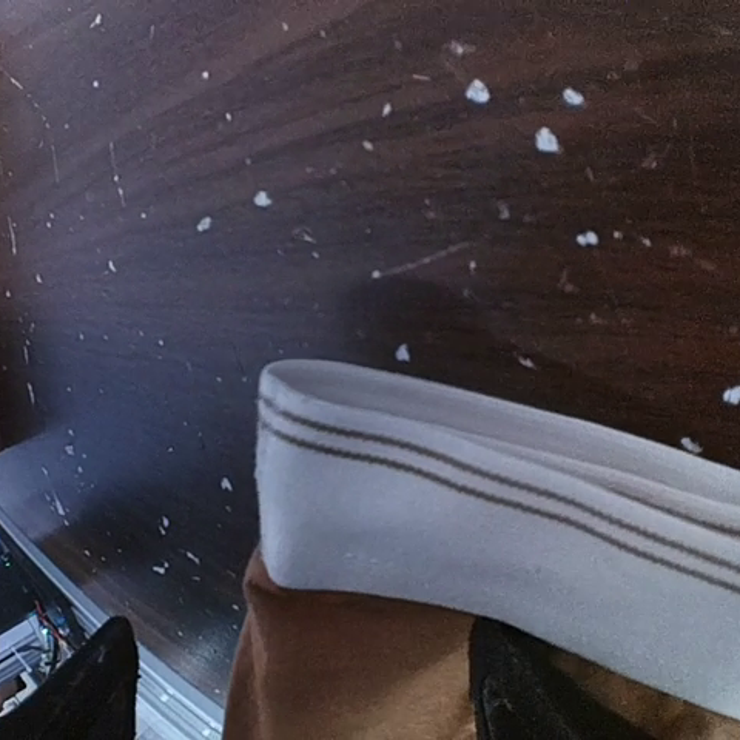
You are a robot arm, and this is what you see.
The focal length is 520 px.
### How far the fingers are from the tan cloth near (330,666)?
0.3 inches

